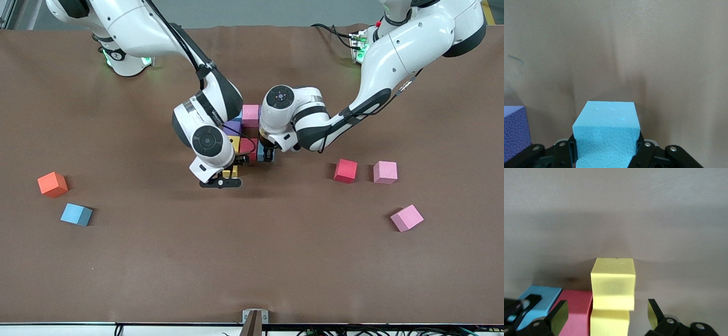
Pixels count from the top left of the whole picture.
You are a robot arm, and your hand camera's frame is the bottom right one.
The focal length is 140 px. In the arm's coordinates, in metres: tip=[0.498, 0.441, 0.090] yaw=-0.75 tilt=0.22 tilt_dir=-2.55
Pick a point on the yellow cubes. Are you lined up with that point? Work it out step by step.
Yellow cubes: at (613, 283)
Going straight down, the gripper lands at: (609, 289)
Gap right in the image ≈ 0.005 m
Gap up in the image ≈ 0.010 m
Image right, in the arm's axes = (cos(yaw), sin(yaw)) = (cos(-0.75), sin(-0.75)) = (0.732, -0.682)
Image up, in the arm's axes = (-sin(yaw), cos(yaw)) = (0.682, 0.732)
Move = gap right · image right + gap up · image up = 0.005 · (0.732, -0.682) + 0.010 · (0.682, 0.732) = (0.010, 0.004) m
New position = tip + move = (0.498, 0.441) + (0.010, 0.004) = (0.508, 0.445) m
Length of the move = √(0.010² + 0.004²) = 0.011 m
Lined up (within 0.02 m)? 0.011 < 0.02, so yes
